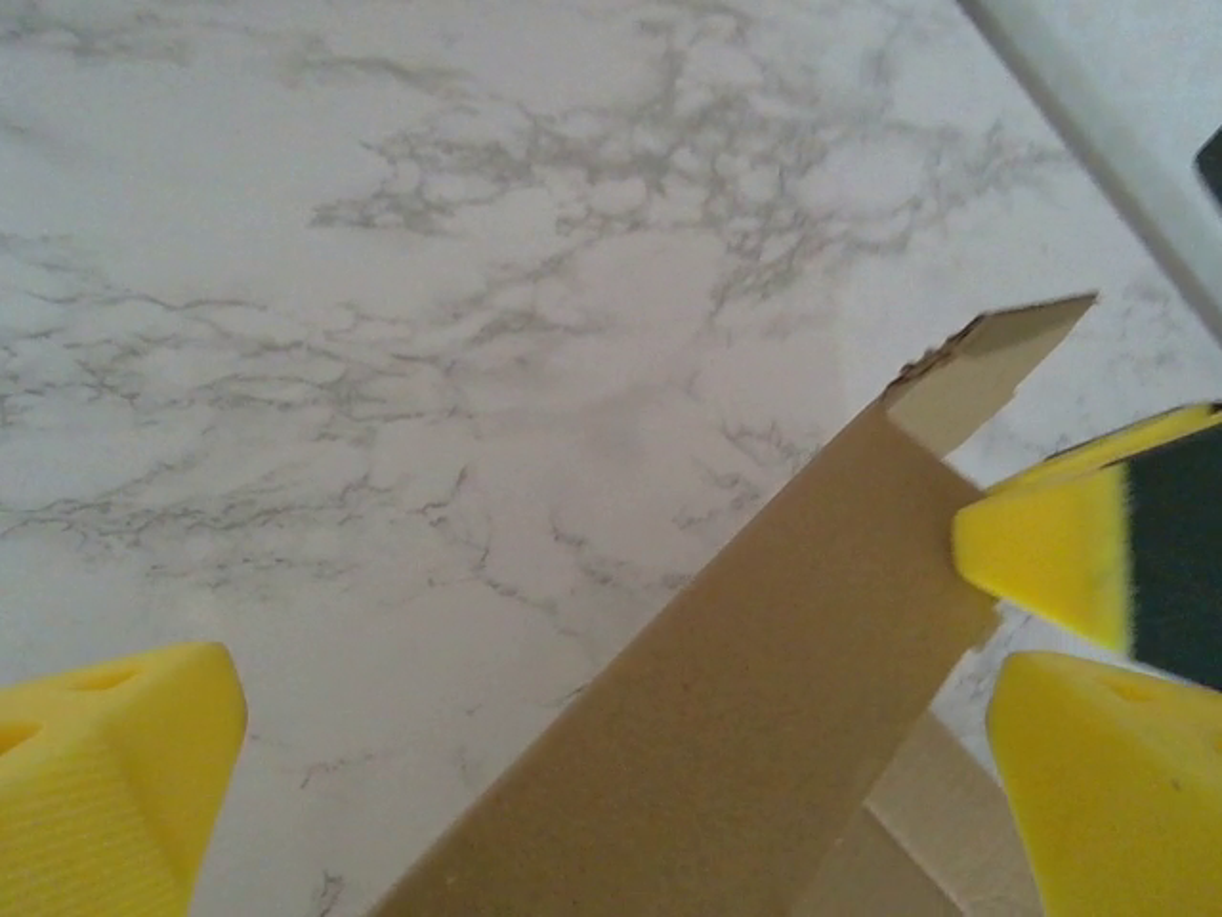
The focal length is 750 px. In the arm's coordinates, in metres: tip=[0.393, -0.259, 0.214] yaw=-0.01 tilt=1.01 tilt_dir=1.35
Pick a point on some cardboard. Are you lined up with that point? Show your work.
Cardboard: at (701, 784)
Going straight down, the gripper lands at: (438, 772)
Error right in the image: about 0.033 m
Error up in the image: about -0.009 m
Image right, in the arm's axes = (cos(yaw), sin(yaw)) = (cos(-0.01), sin(-0.01)) = (1.000, -0.010)
Image up, in the arm's axes = (-sin(yaw), cos(yaw)) = (0.010, 1.000)
Move = error right * image right + error up * image up = 0.033 * (1.000, -0.010) + (-0.009) * (0.010, 1.000) = (0.033, -0.009) m
Goal = tip + move = (0.393, -0.259) + (0.033, -0.009) = (0.426, -0.268) m
Length of the move = sqrt(0.033^2 + (-0.009)^2) = 0.034 m
Lined up (within 0.02 m)? 0.034 >= 0.02, so no
